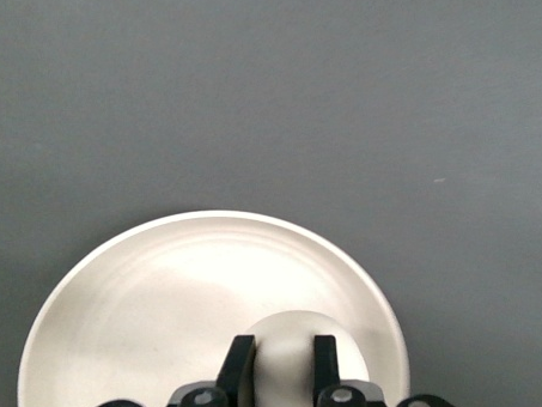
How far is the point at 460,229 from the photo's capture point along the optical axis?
263 millimetres

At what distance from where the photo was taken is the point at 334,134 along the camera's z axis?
0.253 metres

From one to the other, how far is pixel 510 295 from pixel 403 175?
0.102 m

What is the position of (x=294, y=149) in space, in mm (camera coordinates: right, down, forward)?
(13, -30, 254)

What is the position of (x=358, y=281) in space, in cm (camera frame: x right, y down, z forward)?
(4.7, 4.2, 24.7)

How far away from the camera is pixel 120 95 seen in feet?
0.811

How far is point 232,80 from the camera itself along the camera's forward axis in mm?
247

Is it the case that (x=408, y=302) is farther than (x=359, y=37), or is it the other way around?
(x=408, y=302)

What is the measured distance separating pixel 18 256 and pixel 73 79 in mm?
99

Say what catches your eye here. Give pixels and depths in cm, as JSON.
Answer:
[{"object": "off-white bun", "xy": [287, 328], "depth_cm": 16.4}, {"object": "plate", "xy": [144, 310], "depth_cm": 25.1}]

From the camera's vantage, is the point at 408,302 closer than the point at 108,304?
No

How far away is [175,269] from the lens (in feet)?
0.813

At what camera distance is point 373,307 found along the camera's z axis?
9.82 inches

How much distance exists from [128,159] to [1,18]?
8.9 cm

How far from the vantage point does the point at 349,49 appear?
246 mm

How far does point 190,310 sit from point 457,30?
0.211m

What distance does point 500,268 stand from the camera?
26.7 centimetres
